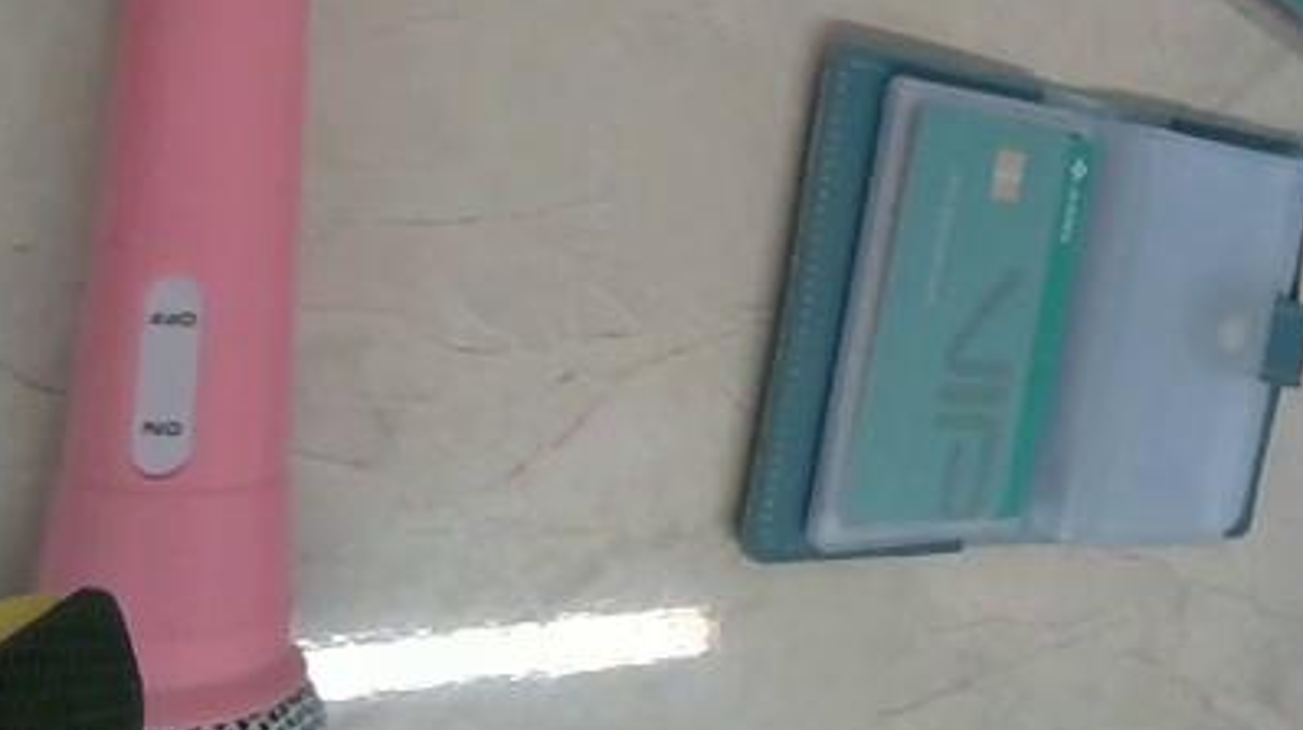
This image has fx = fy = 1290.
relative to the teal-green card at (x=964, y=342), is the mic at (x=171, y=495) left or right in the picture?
Left.
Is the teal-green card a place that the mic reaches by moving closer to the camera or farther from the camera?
Farther.
